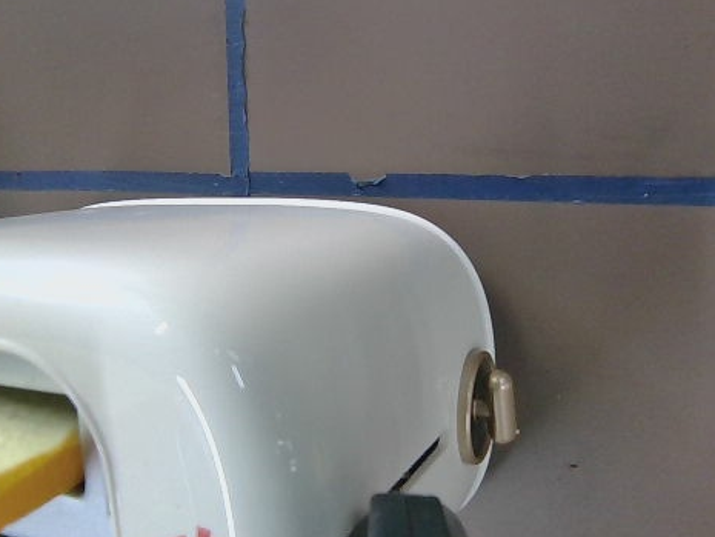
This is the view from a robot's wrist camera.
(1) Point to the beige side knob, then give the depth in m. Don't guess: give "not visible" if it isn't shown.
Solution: x=488, y=410, 0.242 m
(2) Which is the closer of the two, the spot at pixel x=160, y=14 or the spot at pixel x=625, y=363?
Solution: the spot at pixel x=625, y=363
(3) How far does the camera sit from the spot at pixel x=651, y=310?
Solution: around 0.258 m
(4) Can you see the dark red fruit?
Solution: nope
